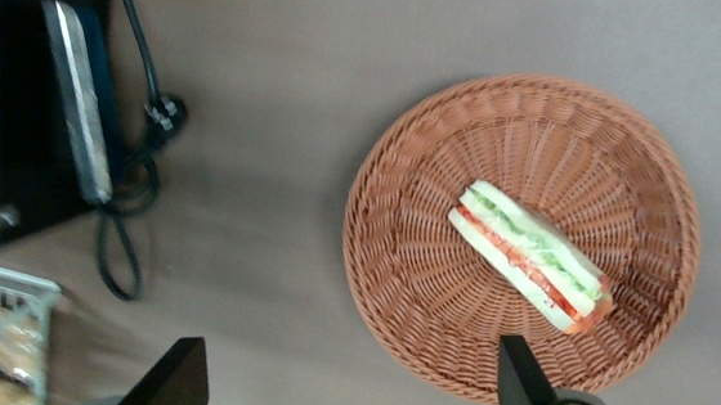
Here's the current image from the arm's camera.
> Estimate the sandwich at (531,274)'s real width, not how big it looks in the image. Give it in centimeters.
5.3 centimeters.
> What would the sandwich at (531,274) measure tip to tip (centimeters)?
15.0 centimeters.
